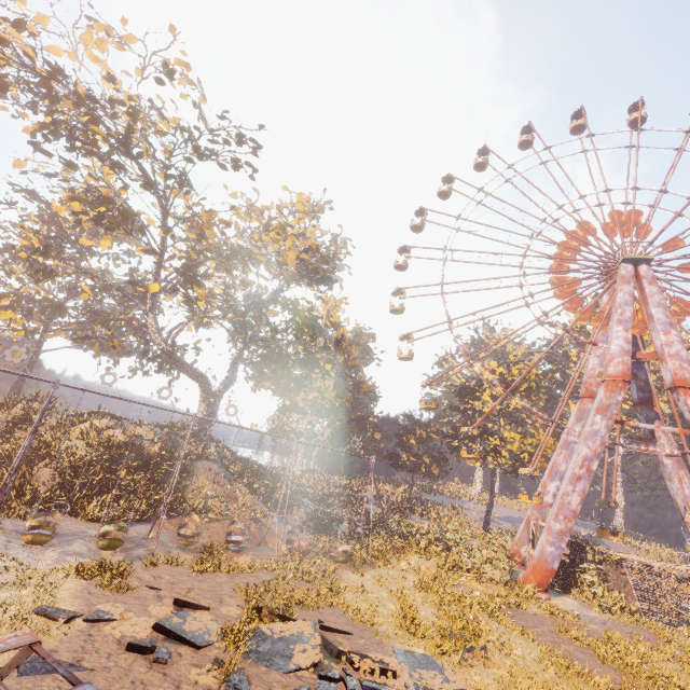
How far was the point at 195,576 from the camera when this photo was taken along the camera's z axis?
13.8m

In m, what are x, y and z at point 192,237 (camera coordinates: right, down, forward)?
(-12.26, -8.62, 27.73)

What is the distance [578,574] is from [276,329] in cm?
2985

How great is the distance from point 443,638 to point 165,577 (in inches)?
421

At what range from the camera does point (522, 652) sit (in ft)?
39.5

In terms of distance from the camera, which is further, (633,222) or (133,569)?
(633,222)

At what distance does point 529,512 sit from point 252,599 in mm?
26939

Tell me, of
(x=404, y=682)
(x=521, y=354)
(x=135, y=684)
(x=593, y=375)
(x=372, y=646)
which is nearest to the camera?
(x=135, y=684)

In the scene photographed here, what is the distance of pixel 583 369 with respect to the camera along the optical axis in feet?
192

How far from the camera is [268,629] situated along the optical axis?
10688 mm

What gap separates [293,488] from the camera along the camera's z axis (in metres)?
36.0

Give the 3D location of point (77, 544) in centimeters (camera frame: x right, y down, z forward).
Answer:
(-1125, 840, 1448)

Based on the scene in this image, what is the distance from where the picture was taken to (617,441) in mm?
26891

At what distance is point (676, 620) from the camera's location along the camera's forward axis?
20156 mm

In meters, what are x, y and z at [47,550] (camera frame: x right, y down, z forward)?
(-11.94, 8.26, 13.87)

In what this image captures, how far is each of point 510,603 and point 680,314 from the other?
90.9 feet

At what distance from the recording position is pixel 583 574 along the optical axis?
77.3 ft

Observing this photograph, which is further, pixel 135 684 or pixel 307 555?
pixel 307 555

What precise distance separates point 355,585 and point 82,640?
11.6 meters

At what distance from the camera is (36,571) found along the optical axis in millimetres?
11195

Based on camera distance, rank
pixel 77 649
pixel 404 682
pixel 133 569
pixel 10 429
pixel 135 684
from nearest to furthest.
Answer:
pixel 135 684 < pixel 77 649 < pixel 404 682 < pixel 133 569 < pixel 10 429

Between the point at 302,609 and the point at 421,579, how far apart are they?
27.9 feet

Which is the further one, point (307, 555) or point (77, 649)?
point (307, 555)
